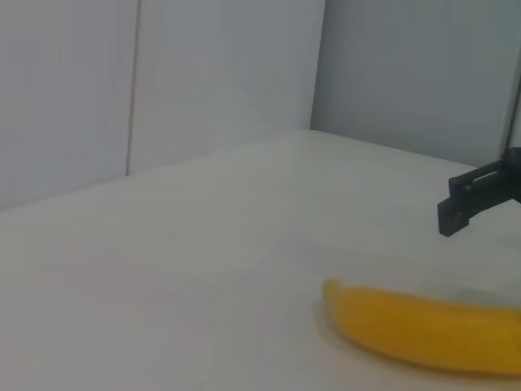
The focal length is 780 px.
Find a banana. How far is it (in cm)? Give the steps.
Position in the image: (415, 329)
Edge pixels: (464, 371), (472, 307)
Size in pixels = √((472 − 464)² + (371 − 307)²) = 64 px
Actual size ≈ 3.6 cm
Depth = focal length × actual size ÷ size in pixels = 780 × 3.6 ÷ 64 = 43.9 cm
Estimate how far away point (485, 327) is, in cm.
44.1
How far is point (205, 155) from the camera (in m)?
0.828
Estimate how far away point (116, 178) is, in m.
0.721
